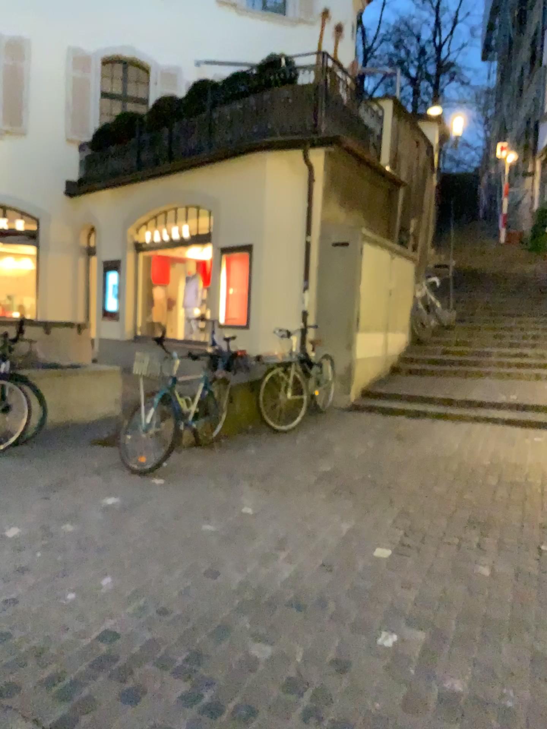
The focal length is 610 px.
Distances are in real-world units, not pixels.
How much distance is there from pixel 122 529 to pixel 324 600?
1.35 m

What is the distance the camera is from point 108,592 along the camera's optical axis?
9.30ft

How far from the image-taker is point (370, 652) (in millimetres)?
2426

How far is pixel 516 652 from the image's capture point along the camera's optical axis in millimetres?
2447

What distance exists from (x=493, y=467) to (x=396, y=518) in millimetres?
1383

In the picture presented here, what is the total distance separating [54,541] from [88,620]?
2.97ft

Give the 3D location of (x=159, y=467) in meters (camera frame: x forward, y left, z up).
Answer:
(4.69, 0.87, -0.85)

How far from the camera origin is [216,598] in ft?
9.25

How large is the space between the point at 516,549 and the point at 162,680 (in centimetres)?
212

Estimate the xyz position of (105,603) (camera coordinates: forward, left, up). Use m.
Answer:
(2.73, 0.75, -1.11)

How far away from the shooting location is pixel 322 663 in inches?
92.5

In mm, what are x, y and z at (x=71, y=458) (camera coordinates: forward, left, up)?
(4906, 1619, -821)

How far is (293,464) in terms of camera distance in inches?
192

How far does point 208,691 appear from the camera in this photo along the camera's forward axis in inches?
86.1

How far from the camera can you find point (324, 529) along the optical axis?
3.65m

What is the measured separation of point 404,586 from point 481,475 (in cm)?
194

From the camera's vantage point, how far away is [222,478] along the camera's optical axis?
4539 millimetres
